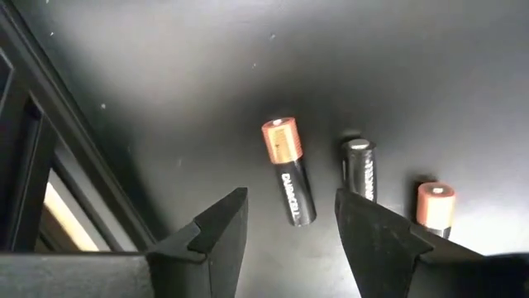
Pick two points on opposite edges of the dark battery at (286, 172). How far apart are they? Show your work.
Actual size ~ 1.3 cm
Edge pixels: (276, 175), (304, 168)
Apparent size = sqrt((304 - 276)**2 + (175 - 168)**2) = 29 px
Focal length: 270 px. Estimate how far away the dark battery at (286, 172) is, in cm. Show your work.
Distance from the camera = focal length * actual size / apparent size = 270 * 1.3 / 29 = 12.1 cm
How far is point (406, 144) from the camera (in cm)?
12.1
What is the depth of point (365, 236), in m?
0.08
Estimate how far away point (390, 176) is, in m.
0.13
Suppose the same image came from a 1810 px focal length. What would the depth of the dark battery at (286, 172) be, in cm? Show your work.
Distance from the camera = focal length * actual size / apparent size = 1810 * 1.3 / 29 = 81.1 cm
